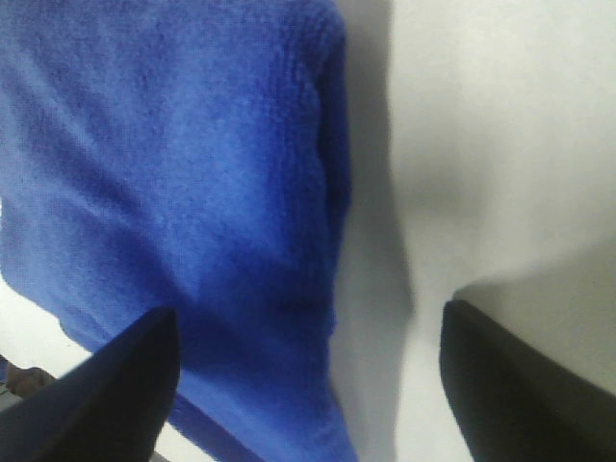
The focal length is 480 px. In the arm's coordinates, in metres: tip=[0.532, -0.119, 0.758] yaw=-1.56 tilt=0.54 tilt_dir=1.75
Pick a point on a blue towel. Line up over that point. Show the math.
Blue towel: at (174, 163)
Going straight down, the gripper lands at: (309, 339)
Offset right in the image ≈ -0.038 m
Offset up in the image ≈ 0.039 m
Image right, in the arm's axes = (cos(yaw), sin(yaw)) = (cos(-1.56), sin(-1.56)) = (0.011, -1.000)
Image up, in the arm's axes = (-sin(yaw), cos(yaw)) = (1.000, 0.011)
Move = offset right * image right + offset up * image up = -0.038 * (0.011, -1.000) + 0.039 * (1.000, 0.011) = (0.039, 0.038) m
Target = tip + move = (0.532, -0.119) + (0.039, 0.038) = (0.571, -0.081) m
Length of the move = sqrt(0.039^2 + 0.038^2) = 0.054 m
Lined up before moving (within 0.02 m)? 0.054 >= 0.02, so no
